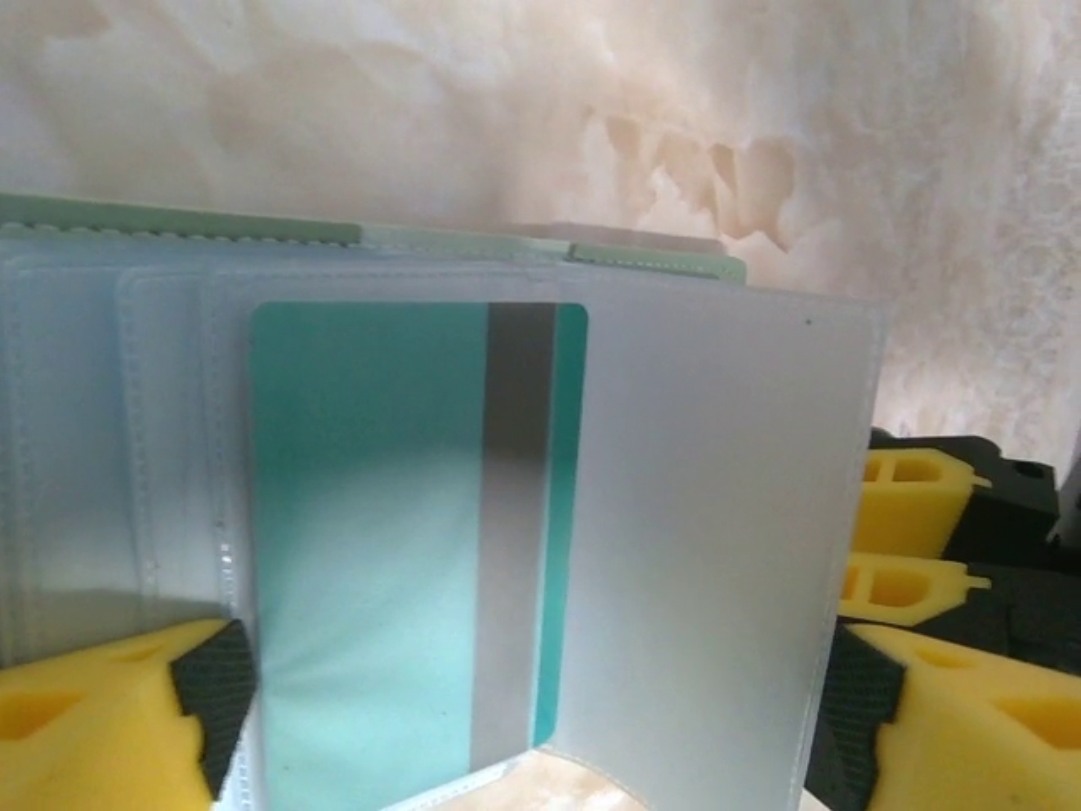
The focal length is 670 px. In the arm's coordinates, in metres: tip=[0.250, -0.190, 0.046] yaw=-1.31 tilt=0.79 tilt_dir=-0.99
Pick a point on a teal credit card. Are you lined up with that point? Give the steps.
Teal credit card: pixel (370, 541)
Where the gripper would land if it went straight down: (434, 591)
Error right in the picture ≈ -0.010 m
Error up in the picture ≈ 0.012 m
Picture right, in the arm's axes = (cos(yaw), sin(yaw)) = (cos(-1.31), sin(-1.31)) = (0.258, -0.966)
Picture up, in the arm's axes = (-sin(yaw), cos(yaw)) = (0.966, 0.258)
Move = error right · picture right + error up · picture up = -0.010 · (0.258, -0.966) + 0.012 · (0.966, 0.258) = (0.009, 0.013) m
Target = tip + move = (0.250, -0.190) + (0.009, 0.013) = (0.259, -0.177) m
Distance to move = √(0.009² + 0.013²) = 0.016 m
Lined up (within 0.02 m)? 0.016 < 0.02, so yes
